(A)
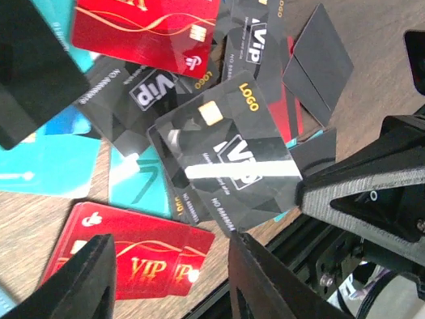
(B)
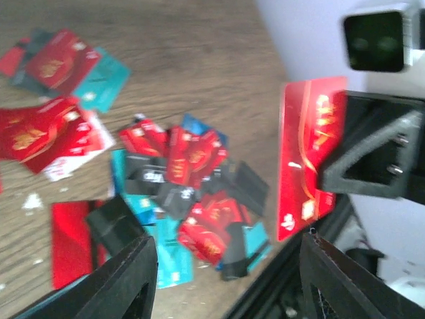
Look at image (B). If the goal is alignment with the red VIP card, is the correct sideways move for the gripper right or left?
Right.
